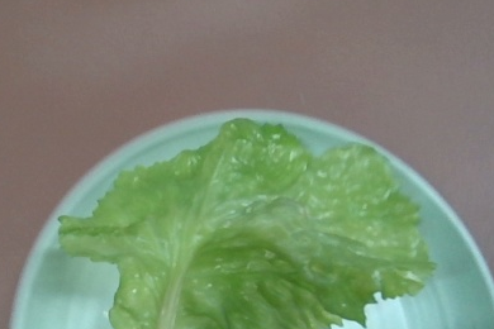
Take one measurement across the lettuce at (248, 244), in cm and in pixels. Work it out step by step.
Actual span ≈ 11.0 cm
Edges: (110, 318), (391, 169)
Span in the image = sqrt((391 - 110)^2 + (318 - 169)^2) = 318 px
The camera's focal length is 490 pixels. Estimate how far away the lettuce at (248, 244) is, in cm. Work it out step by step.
Distance from the camera = focal length * actual span / span in the image = 490 * 11.0 / 318 = 16.9 cm
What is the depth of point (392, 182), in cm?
16.9
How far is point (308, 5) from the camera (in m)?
0.278
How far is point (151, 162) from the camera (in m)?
0.222
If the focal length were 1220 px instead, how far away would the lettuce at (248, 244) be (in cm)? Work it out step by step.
Distance from the camera = focal length * actual span / span in the image = 1220 * 11.0 / 318 = 42.2 cm
